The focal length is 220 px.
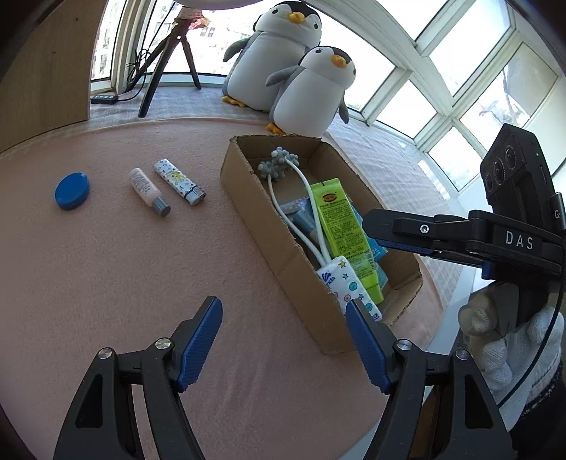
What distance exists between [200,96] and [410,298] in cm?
53.7

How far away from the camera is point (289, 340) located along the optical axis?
199 mm

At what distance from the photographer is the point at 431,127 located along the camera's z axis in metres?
1.065

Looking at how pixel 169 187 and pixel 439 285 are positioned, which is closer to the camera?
pixel 169 187

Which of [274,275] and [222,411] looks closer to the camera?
[222,411]

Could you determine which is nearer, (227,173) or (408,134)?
(227,173)

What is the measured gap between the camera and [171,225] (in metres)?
0.208

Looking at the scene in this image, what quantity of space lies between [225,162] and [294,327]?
7.98 inches

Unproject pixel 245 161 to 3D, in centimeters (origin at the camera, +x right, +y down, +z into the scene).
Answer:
(-3.9, -8.0, 20.7)

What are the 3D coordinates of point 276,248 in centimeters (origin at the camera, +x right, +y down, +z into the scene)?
(-0.7, 0.6, 20.8)

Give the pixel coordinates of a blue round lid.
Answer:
(72, 191)

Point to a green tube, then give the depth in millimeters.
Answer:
(341, 227), 237 millimeters

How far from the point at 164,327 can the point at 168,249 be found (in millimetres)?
77

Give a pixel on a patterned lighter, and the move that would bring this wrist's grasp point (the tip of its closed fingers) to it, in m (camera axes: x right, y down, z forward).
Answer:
(178, 183), offset (-0.123, -0.103, 0.096)

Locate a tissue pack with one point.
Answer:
(348, 286)

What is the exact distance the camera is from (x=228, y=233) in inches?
9.20

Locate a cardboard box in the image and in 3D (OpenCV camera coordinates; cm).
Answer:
[247, 209], at (-4.0, -3.5, 23.1)

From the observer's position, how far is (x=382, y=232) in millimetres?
120

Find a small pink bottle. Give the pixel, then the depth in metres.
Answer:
[149,191], 0.195 metres

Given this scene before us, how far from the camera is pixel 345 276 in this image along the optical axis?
0.640 ft

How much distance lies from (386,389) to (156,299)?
7.27 inches

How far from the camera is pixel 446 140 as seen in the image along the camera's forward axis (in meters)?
1.075

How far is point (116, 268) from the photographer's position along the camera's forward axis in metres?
0.159
